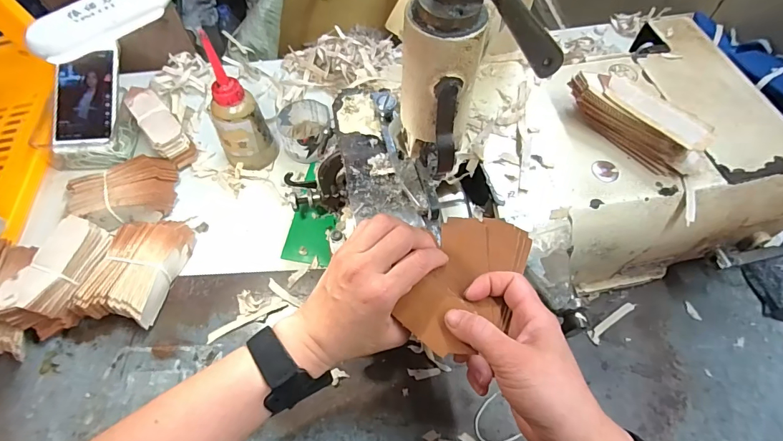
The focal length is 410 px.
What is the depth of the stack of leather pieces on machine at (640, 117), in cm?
39.3
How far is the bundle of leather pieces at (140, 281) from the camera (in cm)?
45.6
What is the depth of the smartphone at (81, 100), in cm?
53.2
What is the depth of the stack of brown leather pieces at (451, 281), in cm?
33.0
